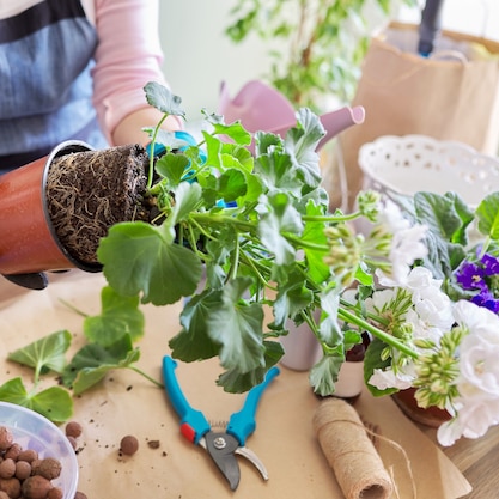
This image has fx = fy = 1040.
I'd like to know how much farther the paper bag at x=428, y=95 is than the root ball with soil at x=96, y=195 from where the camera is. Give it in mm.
637 millimetres
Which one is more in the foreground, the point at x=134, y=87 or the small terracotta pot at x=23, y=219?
the small terracotta pot at x=23, y=219
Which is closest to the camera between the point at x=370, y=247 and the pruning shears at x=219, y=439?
the point at x=370, y=247
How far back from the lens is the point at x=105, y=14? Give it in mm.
1446 millimetres
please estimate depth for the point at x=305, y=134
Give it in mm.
1043 millimetres
